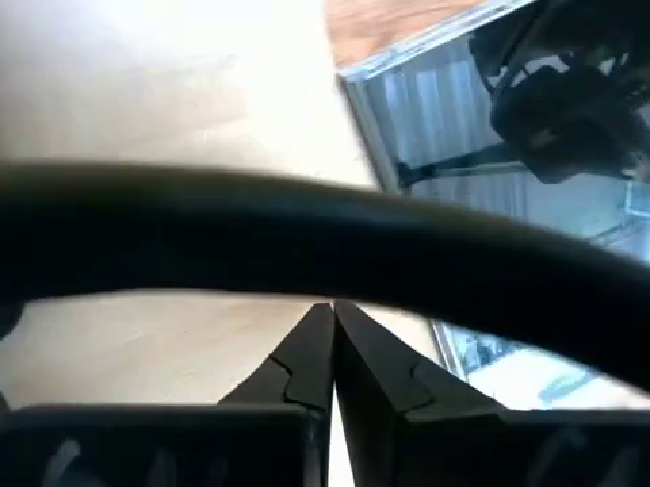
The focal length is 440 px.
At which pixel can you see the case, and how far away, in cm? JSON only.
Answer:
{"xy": [520, 198], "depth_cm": 13.8}

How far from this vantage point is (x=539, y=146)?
0.135 metres

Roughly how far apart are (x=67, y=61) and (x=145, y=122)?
19mm

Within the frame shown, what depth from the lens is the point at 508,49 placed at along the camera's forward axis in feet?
0.400

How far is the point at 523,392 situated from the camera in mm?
161

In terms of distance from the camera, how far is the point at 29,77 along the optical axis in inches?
3.34

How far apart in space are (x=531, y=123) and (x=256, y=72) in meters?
0.082

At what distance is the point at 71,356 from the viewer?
0.340ft

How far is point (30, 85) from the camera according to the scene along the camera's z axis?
0.085 m

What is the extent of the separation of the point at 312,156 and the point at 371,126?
0.017 meters

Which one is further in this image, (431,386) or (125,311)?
(125,311)

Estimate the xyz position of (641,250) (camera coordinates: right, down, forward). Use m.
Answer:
(0.112, 0.003, 0.163)

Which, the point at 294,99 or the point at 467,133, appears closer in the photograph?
the point at 294,99

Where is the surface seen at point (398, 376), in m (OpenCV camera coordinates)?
(0.011, 0.021, 0.068)

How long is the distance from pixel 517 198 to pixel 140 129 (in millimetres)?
109

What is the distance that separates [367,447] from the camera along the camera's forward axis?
0.075 metres

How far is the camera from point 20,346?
9.9 cm

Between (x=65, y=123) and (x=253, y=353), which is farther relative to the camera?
(x=253, y=353)
